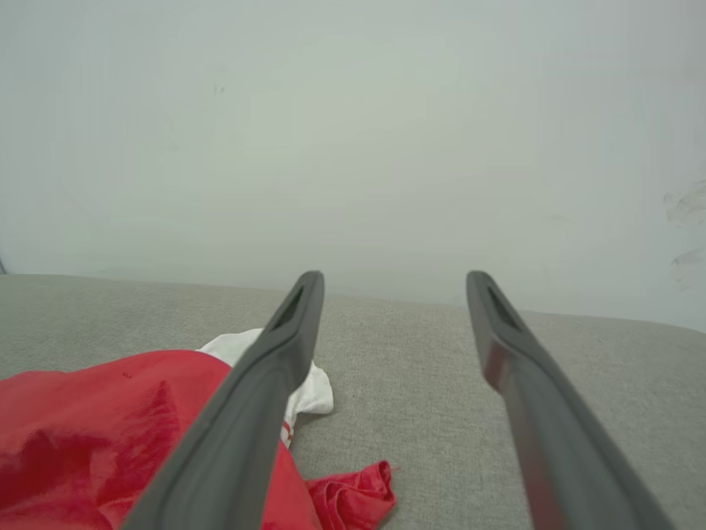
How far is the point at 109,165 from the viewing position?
0.691 meters

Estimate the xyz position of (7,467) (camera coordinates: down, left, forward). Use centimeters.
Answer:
(10.9, 18.7, 20.1)

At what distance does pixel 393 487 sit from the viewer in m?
0.219

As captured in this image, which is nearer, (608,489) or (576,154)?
(608,489)

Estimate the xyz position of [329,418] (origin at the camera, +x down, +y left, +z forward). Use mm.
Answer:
(115, 17, 272)

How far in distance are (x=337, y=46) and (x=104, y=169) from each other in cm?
49.2

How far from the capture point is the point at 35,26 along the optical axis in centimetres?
62.0

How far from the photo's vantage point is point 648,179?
48.1cm

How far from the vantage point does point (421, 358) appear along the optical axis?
33.3 centimetres

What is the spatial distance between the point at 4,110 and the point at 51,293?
46.0cm

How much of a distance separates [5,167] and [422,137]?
82.7 centimetres

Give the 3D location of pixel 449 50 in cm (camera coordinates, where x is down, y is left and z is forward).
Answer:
(-30.3, -13.6, 48.6)

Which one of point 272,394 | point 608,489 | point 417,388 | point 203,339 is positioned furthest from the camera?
point 203,339

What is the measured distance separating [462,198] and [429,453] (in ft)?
1.361

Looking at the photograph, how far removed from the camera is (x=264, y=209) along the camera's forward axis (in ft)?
2.124

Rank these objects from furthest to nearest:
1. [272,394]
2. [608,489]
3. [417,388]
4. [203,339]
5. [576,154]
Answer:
1. [576,154]
2. [203,339]
3. [417,388]
4. [272,394]
5. [608,489]

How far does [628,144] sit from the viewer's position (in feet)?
1.547

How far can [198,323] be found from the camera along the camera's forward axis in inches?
16.02

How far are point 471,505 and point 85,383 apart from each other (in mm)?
251

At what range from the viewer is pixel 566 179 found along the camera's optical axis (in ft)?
1.671

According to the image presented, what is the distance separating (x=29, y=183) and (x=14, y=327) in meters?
0.493

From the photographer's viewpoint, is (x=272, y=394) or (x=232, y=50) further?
(x=232, y=50)

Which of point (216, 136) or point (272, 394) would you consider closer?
point (272, 394)
